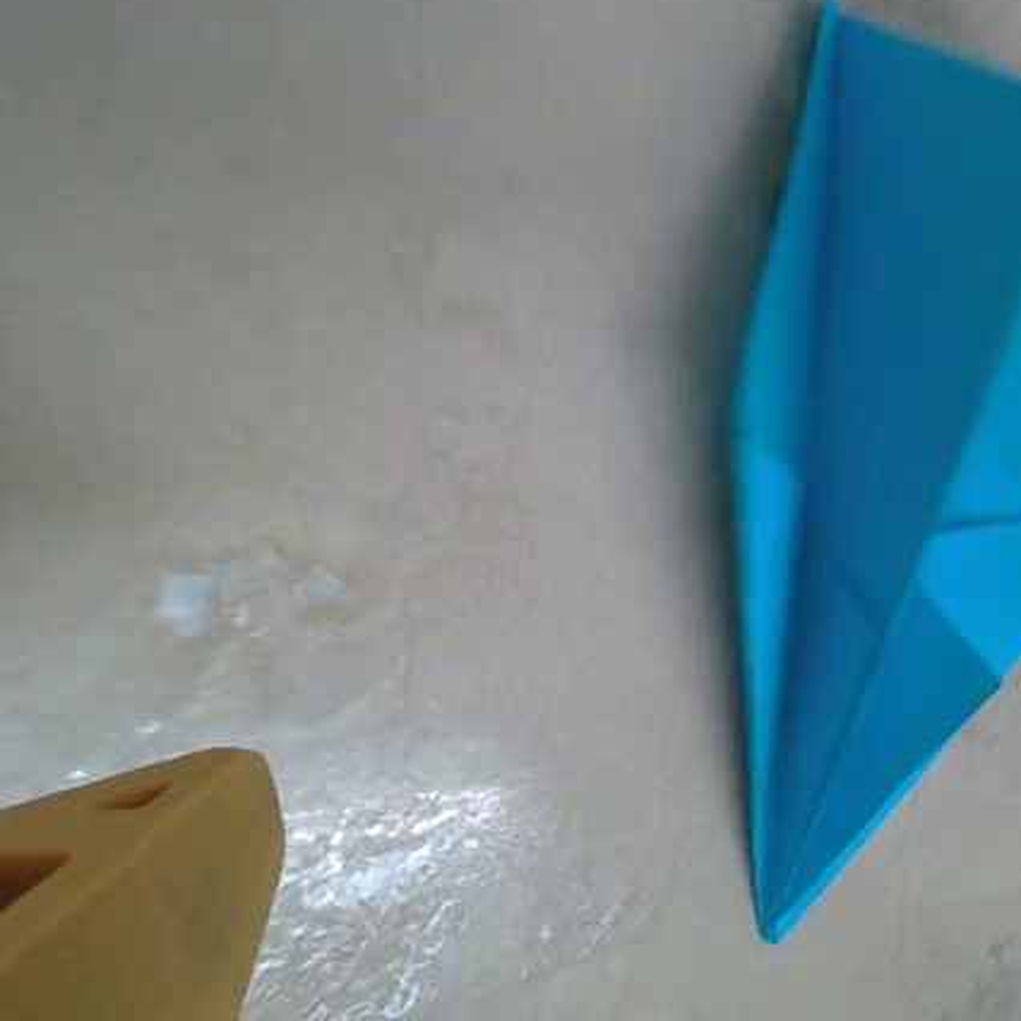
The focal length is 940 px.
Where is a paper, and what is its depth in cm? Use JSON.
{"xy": [945, 330], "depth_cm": 17.2}
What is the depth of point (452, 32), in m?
0.146
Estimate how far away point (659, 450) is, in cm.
18.4
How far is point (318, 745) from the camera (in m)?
0.148
